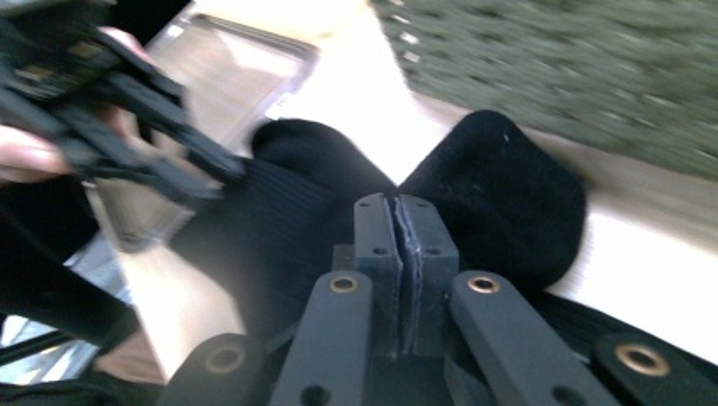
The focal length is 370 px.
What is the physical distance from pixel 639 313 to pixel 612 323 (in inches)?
1.13

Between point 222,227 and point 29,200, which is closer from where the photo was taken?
point 222,227

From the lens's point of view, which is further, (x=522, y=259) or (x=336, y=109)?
(x=336, y=109)

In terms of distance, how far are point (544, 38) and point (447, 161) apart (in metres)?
0.053

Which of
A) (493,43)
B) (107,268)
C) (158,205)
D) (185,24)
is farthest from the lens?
(107,268)

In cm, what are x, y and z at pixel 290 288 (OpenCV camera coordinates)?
(-3.1, 4.0, 16.7)

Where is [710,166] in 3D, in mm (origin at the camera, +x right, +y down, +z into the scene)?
(114, -11, 119)

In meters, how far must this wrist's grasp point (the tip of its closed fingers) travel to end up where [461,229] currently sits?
0.027

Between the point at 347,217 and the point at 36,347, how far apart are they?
146.5cm

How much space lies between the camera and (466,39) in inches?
5.88

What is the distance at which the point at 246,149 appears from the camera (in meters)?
0.254

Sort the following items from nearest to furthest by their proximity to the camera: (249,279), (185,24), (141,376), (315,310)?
(315,310) < (249,279) < (141,376) < (185,24)

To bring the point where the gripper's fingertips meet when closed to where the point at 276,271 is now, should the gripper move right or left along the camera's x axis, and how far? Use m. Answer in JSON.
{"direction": "left", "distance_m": 0.048}

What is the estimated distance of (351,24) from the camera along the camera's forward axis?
0.916 ft

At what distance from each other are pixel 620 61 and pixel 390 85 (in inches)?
5.12

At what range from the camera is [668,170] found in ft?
0.429

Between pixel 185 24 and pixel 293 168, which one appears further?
pixel 185 24

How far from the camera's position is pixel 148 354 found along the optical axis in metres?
0.313

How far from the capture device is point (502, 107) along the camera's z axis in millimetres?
167

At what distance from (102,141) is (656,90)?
0.236 metres

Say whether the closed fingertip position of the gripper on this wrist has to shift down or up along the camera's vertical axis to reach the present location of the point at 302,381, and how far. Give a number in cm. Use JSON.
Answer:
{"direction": "down", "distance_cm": 1.7}

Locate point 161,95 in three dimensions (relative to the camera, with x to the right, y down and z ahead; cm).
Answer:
(-11.9, -6.4, 22.1)

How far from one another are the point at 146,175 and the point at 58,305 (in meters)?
0.374

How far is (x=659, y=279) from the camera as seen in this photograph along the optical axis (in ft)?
0.382

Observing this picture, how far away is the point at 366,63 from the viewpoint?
0.245 meters

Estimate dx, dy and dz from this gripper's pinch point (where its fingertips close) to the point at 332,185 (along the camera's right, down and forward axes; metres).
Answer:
(-0.022, -0.015, 0.077)

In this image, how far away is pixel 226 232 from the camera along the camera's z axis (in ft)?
0.673
